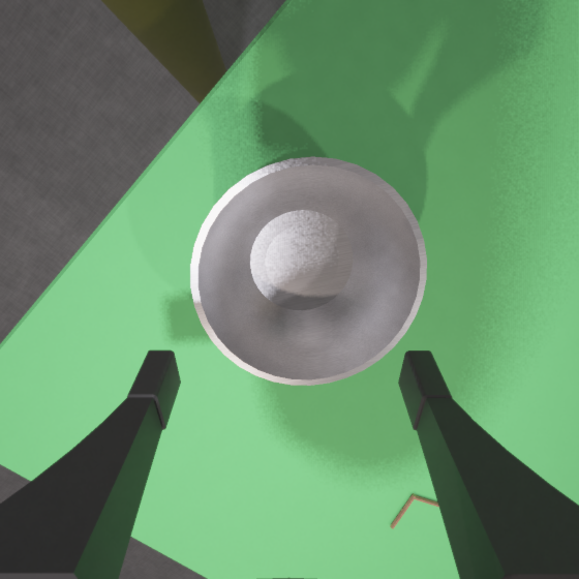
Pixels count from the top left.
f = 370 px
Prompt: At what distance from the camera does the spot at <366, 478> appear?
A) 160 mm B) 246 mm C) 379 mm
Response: B) 246 mm

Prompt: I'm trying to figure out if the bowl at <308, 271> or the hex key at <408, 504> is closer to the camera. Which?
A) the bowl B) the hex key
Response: A) the bowl

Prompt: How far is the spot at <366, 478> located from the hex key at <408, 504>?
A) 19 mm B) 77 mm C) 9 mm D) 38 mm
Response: D) 38 mm

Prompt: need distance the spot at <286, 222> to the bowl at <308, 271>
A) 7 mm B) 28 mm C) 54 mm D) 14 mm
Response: B) 28 mm

